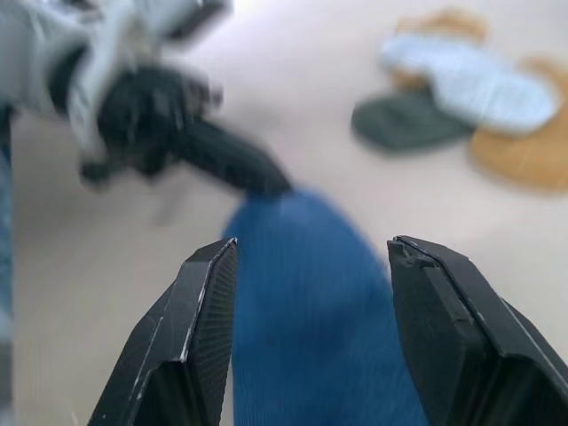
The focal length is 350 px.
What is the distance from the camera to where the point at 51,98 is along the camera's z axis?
0.619 ft

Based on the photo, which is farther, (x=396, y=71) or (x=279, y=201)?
(x=396, y=71)

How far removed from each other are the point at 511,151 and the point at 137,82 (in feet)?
0.733

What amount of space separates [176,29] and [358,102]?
15.4 centimetres

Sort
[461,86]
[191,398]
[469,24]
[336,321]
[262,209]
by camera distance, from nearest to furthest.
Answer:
[191,398], [336,321], [262,209], [461,86], [469,24]

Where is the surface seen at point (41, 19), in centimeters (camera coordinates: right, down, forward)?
(-11.9, -9.7, 17.2)

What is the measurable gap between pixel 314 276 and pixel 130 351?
0.373ft

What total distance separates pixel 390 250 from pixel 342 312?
0.203 feet

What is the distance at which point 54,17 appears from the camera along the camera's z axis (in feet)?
0.562

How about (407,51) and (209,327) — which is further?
(407,51)

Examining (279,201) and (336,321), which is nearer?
(336,321)

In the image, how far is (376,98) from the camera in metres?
0.265

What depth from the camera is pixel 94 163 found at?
0.185 metres

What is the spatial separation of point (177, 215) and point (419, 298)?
0.534ft

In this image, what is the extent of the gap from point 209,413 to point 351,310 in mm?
99

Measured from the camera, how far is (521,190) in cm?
20.5

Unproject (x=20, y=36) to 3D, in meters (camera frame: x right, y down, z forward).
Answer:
(-0.132, -0.090, 0.177)

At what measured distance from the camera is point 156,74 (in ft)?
0.594

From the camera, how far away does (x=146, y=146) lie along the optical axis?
18.4cm

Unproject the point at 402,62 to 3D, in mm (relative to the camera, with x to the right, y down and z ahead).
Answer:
(102, -125, 289)

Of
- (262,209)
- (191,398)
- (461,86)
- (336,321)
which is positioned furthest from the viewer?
(461,86)

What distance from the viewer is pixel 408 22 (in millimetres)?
369

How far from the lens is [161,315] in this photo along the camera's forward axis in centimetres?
6.7
